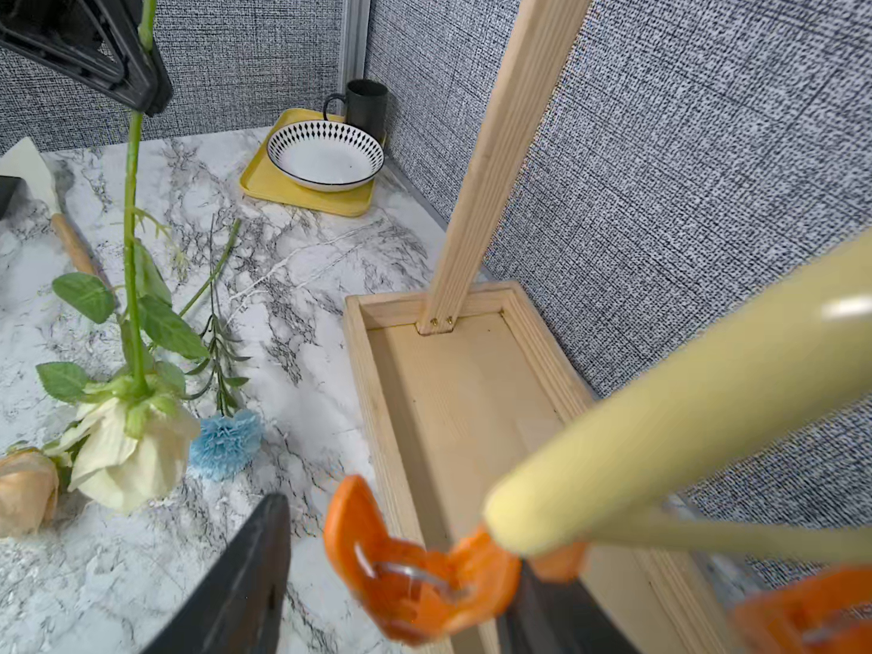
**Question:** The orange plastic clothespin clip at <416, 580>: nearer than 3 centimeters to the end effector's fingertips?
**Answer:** yes

